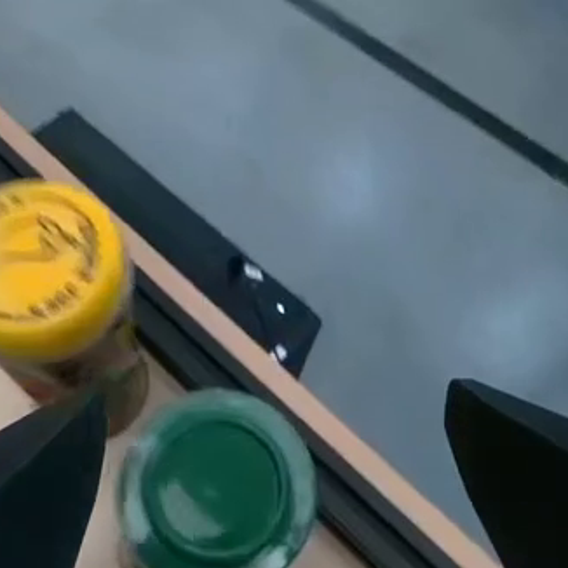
> Which side edge of the image does the yellow cap at column 33, row 269 fail to be nearer to than the green-capped jar, right or left?
(A) right
(B) left
A
> Is there more horizontal room between the yellow cap at column 33, row 269 and the right edge of the photo than between it and the left edge?
(A) no
(B) yes
B
